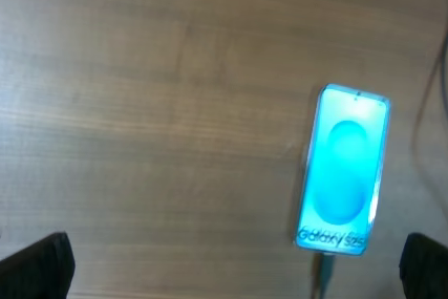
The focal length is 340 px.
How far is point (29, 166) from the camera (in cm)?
25.9
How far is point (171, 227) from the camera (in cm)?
28.1
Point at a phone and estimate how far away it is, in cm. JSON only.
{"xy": [346, 151], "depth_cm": 30.9}
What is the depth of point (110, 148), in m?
0.272
